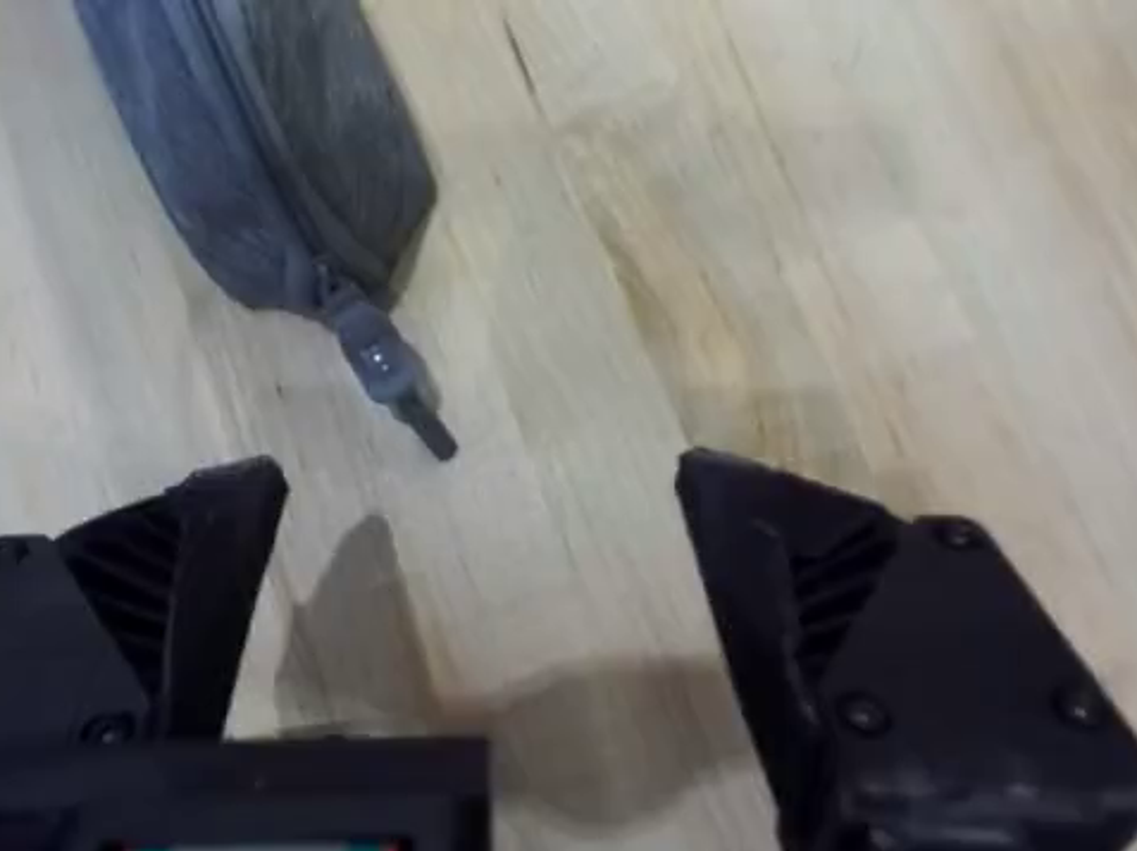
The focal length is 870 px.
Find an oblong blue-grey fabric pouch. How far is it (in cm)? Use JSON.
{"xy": [256, 96], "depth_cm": 21.6}
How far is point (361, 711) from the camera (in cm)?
26.2
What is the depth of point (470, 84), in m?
0.29
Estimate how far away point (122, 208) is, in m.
0.30
